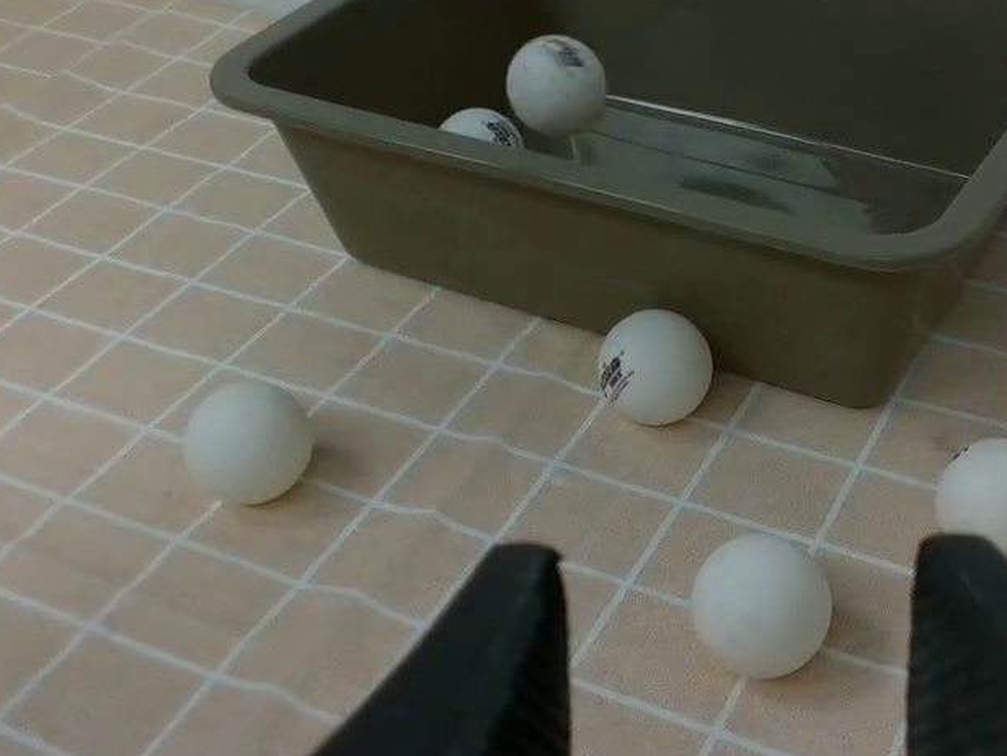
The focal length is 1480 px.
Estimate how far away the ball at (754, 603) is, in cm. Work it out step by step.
True size ≈ 4.0 cm
Opposite edges: (697, 575), (825, 639)
Apparent size = √((825 − 697)² + (639 − 575)²) = 143 px
Distance from the camera = focal length × true size / apparent size = 1480 × 4.0 / 143 = 41.4 cm
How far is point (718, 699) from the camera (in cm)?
42.8
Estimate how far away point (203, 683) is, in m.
0.44
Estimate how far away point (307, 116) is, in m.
0.54
